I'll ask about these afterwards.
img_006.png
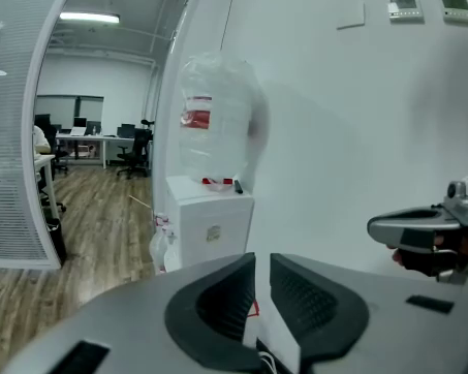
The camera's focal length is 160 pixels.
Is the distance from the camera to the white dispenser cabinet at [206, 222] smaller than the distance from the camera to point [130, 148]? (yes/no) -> yes
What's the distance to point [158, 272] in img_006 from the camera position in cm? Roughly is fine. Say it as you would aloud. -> ninety-six centimetres
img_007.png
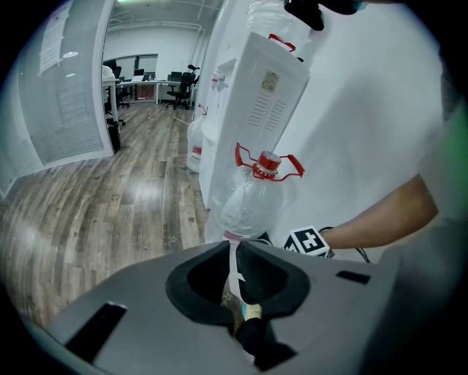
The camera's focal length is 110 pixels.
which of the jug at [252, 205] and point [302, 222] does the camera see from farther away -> point [302, 222]
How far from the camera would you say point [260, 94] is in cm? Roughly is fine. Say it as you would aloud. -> thirty centimetres
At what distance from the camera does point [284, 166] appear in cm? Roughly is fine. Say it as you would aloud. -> forty-six centimetres
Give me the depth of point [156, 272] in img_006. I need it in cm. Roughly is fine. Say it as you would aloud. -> ninety-nine centimetres
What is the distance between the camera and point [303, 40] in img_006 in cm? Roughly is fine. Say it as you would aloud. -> thirty-five centimetres
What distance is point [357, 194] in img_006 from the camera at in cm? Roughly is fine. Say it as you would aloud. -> twenty-nine centimetres
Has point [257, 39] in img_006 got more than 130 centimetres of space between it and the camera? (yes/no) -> no
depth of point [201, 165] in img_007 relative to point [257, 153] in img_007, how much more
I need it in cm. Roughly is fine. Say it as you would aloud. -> twenty-four centimetres
